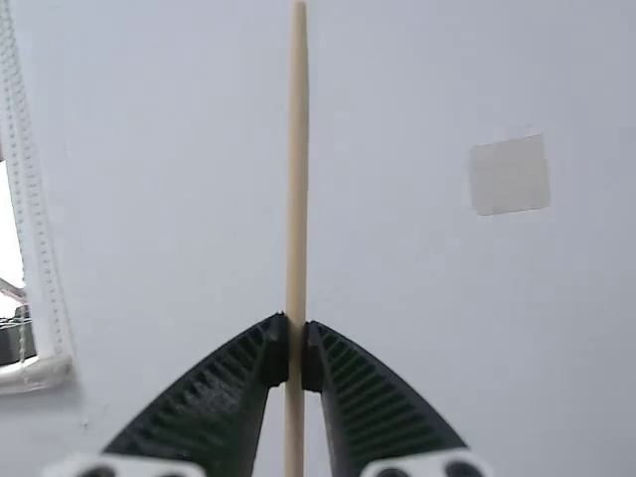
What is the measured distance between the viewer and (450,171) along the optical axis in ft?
1.32

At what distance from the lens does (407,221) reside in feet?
1.36

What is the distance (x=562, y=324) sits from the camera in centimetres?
37.8

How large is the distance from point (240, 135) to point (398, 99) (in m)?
0.17

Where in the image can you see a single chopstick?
(296, 179)

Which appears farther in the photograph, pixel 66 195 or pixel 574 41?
pixel 66 195

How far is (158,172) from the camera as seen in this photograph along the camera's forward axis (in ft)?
1.69

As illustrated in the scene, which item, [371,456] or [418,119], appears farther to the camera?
[418,119]

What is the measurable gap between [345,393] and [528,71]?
0.37m

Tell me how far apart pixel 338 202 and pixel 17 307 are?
48.6 cm

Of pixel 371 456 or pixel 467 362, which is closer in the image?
pixel 371 456

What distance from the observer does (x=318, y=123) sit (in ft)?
1.48

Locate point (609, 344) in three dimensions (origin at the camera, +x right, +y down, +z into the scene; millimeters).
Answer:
(231, 86, 369)

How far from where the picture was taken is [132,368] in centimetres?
55.9

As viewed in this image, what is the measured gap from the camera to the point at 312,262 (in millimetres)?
458

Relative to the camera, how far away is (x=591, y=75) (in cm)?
36.4

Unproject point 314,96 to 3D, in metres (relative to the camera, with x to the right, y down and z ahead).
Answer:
(-0.013, -0.143, 0.450)

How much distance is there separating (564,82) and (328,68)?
0.21m
